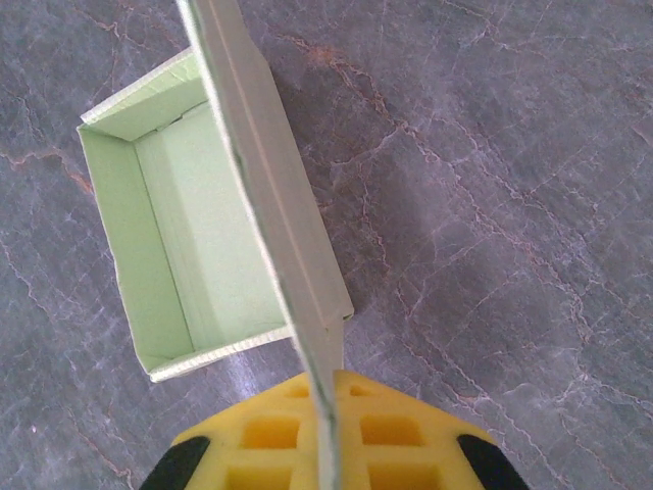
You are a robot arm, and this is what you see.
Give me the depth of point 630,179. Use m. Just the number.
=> 0.176
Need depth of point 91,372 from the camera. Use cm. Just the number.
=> 25.7
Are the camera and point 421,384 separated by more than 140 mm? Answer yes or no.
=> Yes
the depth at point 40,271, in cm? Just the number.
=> 27.4
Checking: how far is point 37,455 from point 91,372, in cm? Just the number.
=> 7.4
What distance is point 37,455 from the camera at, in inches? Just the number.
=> 10.5
